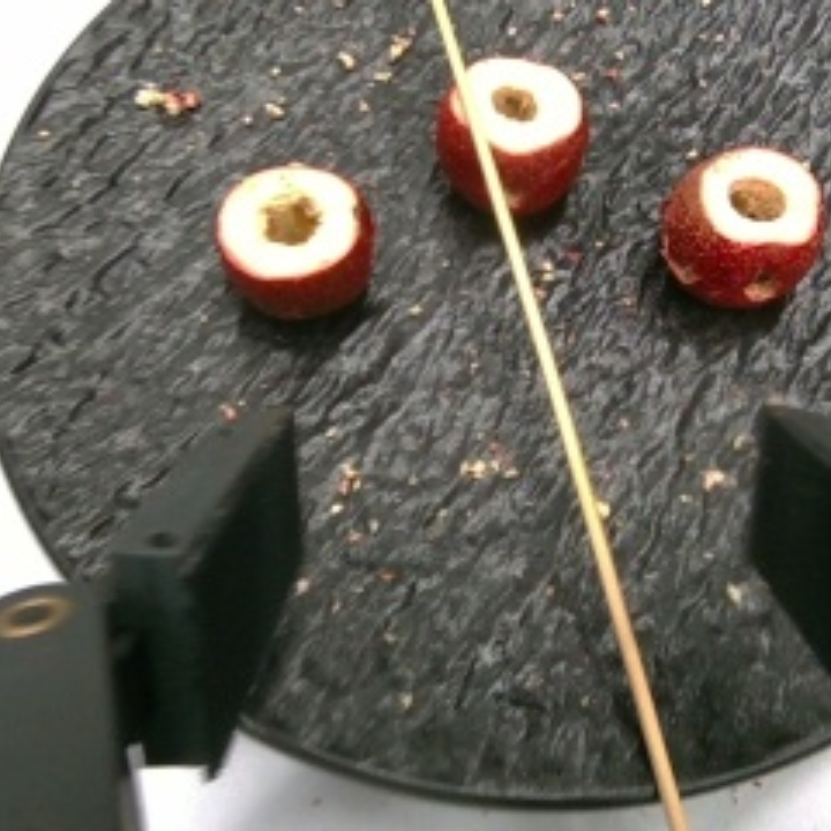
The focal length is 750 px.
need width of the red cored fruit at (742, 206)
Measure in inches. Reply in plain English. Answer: Around 1.1 in across.
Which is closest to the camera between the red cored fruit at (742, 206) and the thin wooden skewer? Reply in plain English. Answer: The thin wooden skewer is nearer.
